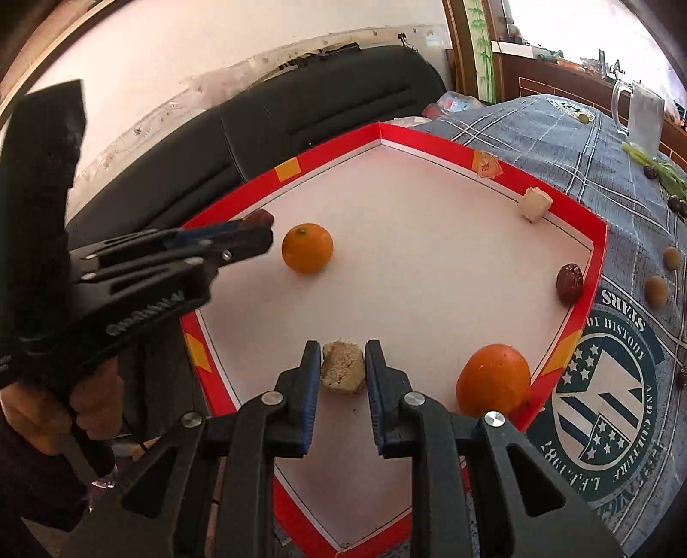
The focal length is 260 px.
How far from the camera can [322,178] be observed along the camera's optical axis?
249 mm

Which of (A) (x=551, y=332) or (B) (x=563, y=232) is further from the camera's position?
(B) (x=563, y=232)

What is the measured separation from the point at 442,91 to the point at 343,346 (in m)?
1.33

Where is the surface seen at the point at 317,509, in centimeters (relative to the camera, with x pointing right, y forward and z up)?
(-1.1, 8.7, -10.2)

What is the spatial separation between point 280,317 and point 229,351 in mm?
39

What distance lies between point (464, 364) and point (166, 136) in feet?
3.68

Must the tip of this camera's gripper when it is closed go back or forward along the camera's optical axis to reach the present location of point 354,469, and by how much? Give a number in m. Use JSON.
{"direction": "back", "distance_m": 0.033}

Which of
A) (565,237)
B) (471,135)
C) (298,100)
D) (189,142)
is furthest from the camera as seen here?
(298,100)

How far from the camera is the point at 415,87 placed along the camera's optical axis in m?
0.88

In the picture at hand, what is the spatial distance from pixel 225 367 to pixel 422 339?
0.11 m

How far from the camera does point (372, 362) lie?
0.10 meters

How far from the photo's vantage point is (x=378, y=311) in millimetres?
144

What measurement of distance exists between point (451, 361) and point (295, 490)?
9.9 centimetres

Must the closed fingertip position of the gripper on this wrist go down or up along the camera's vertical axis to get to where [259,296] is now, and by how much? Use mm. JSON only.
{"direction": "up", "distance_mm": 28}

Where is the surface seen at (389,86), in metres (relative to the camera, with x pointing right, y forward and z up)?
(0.200, 0.845, 0.805)

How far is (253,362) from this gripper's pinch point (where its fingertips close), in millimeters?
52

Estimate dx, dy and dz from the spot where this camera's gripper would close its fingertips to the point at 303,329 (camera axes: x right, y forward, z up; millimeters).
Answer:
(-22, 17, 11)

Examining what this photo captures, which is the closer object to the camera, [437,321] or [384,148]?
[437,321]

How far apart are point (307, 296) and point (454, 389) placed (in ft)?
0.33

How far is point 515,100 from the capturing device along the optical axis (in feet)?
1.14

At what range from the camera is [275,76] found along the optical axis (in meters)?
0.77

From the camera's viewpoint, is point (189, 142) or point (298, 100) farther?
point (298, 100)

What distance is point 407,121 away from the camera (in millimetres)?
726

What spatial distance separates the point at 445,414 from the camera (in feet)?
0.22

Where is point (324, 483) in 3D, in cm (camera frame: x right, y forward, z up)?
(-0.7, 9.5, -9.1)

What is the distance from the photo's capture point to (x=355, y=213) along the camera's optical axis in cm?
20.4

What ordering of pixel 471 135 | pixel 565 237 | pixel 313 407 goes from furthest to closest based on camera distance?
pixel 471 135 → pixel 565 237 → pixel 313 407
